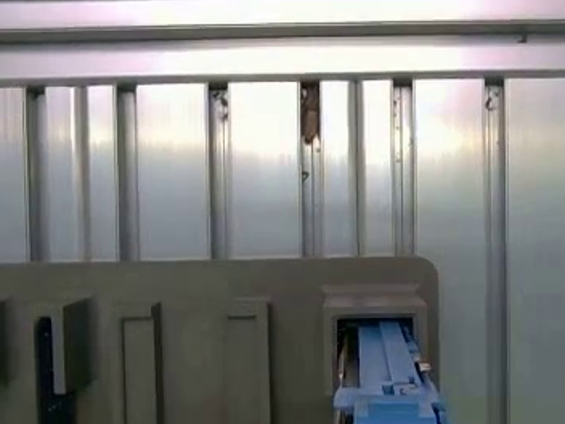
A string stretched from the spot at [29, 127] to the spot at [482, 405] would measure 23 cm.
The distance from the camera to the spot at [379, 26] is 27 cm.
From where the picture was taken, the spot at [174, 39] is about 29 cm away.
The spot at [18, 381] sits 28 cm from the camera.
